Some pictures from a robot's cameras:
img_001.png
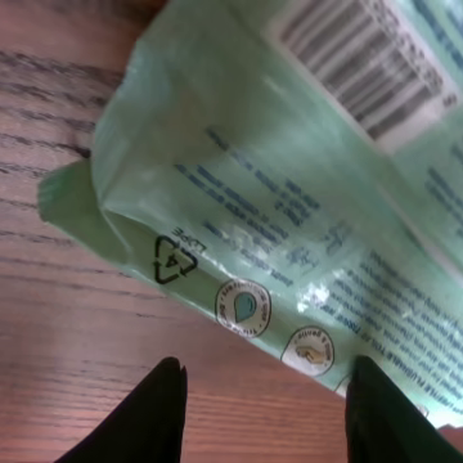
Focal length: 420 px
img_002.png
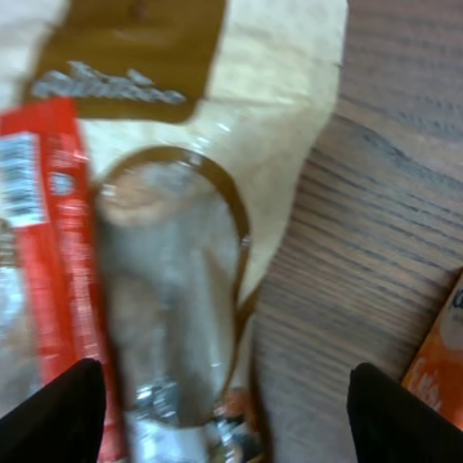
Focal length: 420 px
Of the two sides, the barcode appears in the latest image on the left.
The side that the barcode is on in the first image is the right.
